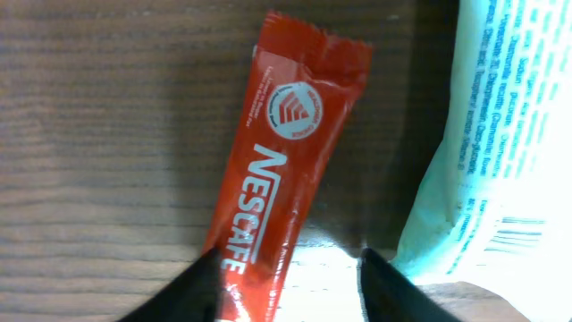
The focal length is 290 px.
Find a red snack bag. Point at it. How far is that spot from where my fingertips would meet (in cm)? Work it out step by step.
Where the fingertips would meet: at (285, 264), depth ~ 9.5 cm
Red snack bag: at (310, 63), depth ~ 8.2 cm
Ahead = object depth - fingertip depth = 8.2 - 9.5 = -1.3 cm
Right of the fingertips ~ 0.7 cm
Down from the fingertips ~ -6.1 cm
Straight-line distance = sqrt(ahead**2 + right**2 + down**2) = sqrt((-1.3)**2 + 0.7**2 + (-6.1)**2) = 6.3 cm
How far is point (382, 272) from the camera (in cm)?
7.5
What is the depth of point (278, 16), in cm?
8.0
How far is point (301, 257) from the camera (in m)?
0.101
